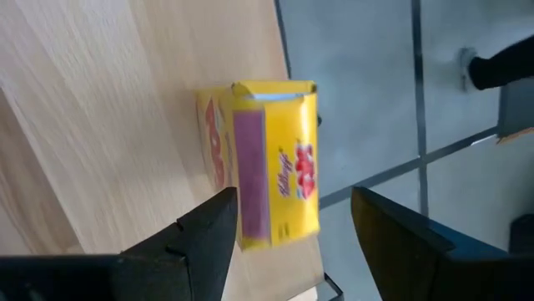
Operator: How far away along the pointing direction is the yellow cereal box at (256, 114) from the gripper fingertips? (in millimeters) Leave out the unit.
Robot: 7
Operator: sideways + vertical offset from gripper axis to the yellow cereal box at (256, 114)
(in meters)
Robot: left 0.017, up 0.032
